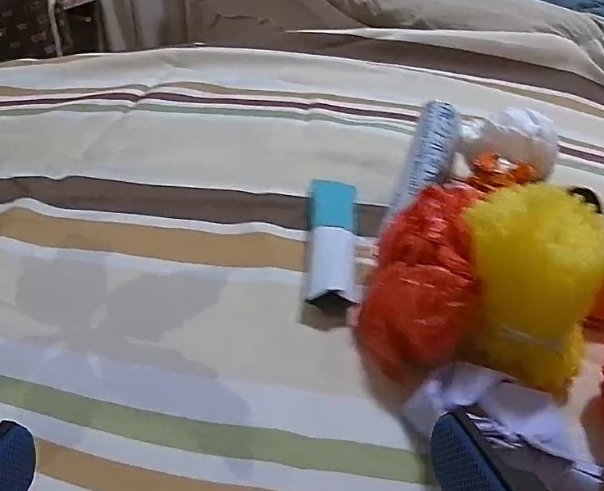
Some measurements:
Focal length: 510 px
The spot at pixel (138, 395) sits 16.3 centimetres from the camera.
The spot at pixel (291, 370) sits 17.8 centimetres from the camera.
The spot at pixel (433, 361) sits 16.6 centimetres from the camera.
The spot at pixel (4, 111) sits 34.7 centimetres from the camera.
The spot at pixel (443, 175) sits 24.1 centimetres from the camera.
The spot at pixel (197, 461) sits 14.6 centimetres from the camera.
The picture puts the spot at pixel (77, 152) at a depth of 29.3 centimetres.
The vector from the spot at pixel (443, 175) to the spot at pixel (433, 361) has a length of 10.8 centimetres.
